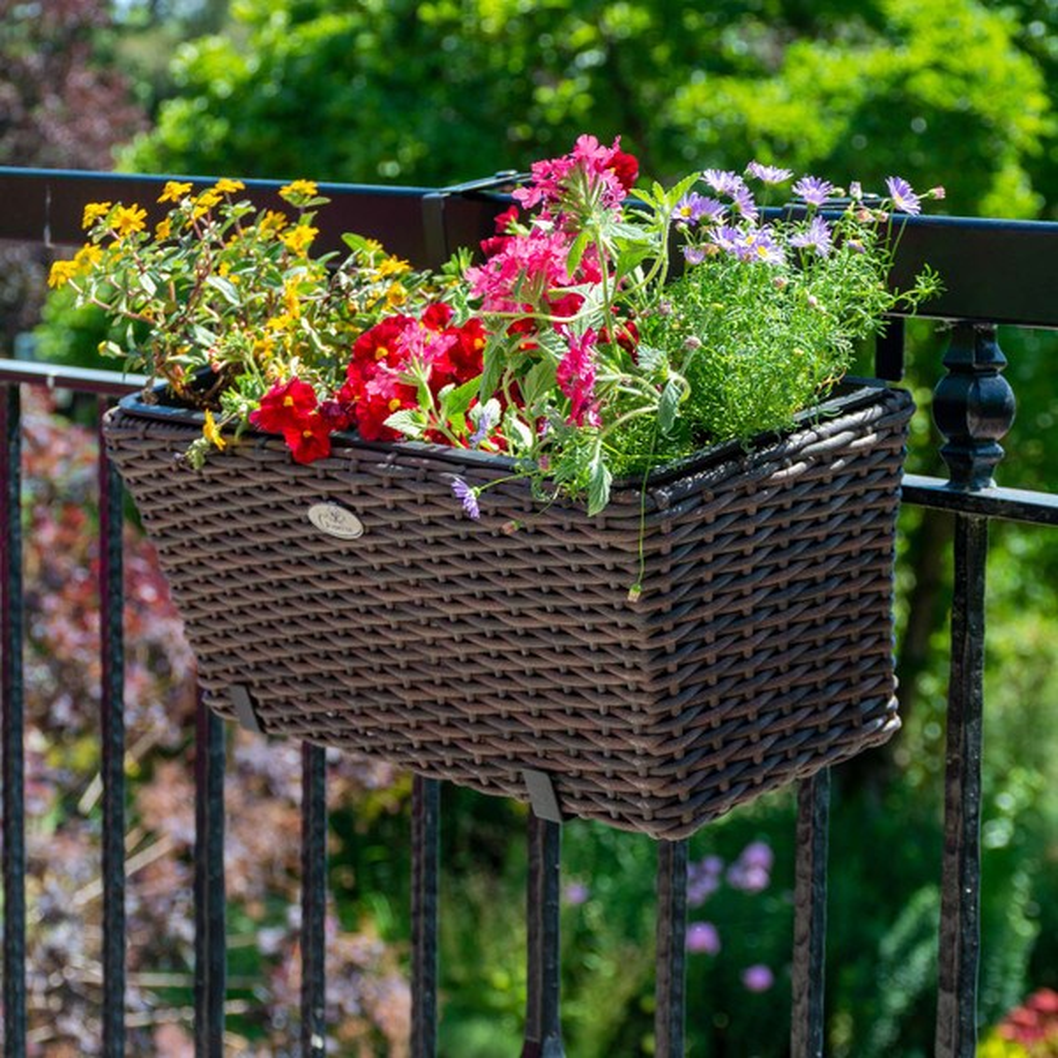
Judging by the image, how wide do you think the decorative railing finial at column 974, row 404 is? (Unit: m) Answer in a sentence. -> The width across the decorative railing finial at column 974, row 404 works out to 0.058 m.
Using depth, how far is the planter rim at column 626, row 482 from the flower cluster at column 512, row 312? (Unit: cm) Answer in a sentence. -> Measured point to point, the planter rim at column 626, row 482 and the flower cluster at column 512, row 312 are 16.1 cm apart.
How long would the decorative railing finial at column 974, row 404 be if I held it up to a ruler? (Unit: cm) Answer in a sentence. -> The real-world length of the decorative railing finial at column 974, row 404 comes to approximately 12.0 cm.
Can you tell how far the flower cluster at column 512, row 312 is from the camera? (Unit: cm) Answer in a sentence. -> From the lens, the flower cluster at column 512, row 312 is about 188.9 cm away.
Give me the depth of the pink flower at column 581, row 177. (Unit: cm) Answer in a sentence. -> From the viewpoint of this photo, the pink flower at column 581, row 177 is 186.3 cm away.
